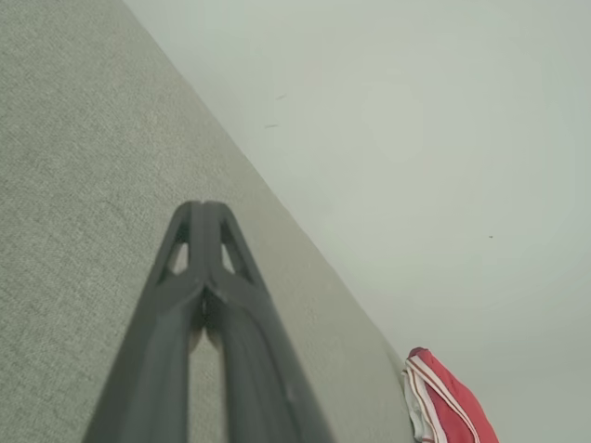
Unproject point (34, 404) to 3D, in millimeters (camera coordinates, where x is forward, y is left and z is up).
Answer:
(153, 96, -70)

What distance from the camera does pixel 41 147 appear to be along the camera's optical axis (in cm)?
19.9

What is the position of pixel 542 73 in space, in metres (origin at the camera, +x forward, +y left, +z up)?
(0.678, -0.324, 0.199)

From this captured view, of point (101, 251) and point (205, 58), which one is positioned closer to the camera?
point (101, 251)

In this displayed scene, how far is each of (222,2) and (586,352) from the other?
3.252 ft

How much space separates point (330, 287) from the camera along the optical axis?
583 mm

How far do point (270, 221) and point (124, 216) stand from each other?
24.7 cm

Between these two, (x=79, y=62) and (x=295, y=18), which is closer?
(x=79, y=62)

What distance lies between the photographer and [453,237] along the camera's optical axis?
841mm

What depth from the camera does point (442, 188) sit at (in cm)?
77.7

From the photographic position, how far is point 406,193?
774 millimetres

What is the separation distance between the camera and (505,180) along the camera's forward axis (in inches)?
30.69

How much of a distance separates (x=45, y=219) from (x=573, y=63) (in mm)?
711

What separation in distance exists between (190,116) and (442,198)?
50.8cm

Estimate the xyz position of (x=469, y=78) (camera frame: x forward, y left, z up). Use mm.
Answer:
(669, -231, 195)

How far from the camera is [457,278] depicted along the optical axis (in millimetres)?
903

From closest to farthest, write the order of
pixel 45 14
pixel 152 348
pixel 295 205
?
pixel 152 348 → pixel 45 14 → pixel 295 205

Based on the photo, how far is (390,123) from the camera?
696 millimetres

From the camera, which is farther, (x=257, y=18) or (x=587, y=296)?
(x=587, y=296)

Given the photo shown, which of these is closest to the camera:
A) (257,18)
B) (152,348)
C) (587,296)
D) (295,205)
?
(152,348)

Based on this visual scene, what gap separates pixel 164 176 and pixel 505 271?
2.514 ft

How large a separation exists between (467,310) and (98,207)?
864 millimetres

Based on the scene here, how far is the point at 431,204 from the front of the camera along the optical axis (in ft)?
2.603
